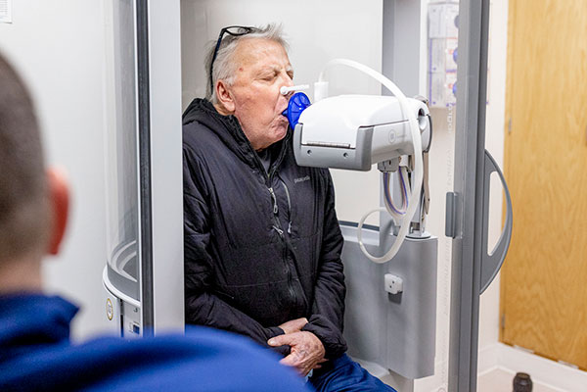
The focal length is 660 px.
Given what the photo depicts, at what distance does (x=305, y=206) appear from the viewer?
5.16 feet

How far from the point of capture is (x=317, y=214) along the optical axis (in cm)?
161

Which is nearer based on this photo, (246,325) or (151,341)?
(151,341)

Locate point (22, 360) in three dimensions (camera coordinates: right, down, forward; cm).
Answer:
(-16, 10, 40)

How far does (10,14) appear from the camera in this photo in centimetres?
141

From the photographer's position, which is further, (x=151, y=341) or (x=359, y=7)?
(x=359, y=7)

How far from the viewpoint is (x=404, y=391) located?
5.82 feet

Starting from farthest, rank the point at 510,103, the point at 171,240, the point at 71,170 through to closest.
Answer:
the point at 510,103 → the point at 71,170 → the point at 171,240

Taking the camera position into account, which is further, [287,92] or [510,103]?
[510,103]

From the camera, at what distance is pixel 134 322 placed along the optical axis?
133cm

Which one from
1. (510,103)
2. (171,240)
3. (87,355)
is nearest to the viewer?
(87,355)

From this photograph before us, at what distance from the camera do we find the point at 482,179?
1.67 metres

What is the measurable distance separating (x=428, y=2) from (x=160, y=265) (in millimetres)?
972

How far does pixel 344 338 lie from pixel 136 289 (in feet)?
2.03

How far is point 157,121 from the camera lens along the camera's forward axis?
47.9 inches

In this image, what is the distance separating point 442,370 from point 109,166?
102cm

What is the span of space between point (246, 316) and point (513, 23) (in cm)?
224

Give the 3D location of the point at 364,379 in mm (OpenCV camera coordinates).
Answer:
(176, 456, 1633)

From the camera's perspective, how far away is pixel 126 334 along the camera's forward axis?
135 cm

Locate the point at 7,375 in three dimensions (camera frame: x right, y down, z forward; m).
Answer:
(-0.17, 0.11, 0.39)

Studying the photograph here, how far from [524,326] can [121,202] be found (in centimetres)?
242

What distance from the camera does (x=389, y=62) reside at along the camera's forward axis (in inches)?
65.7

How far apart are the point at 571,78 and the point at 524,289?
3.32 feet
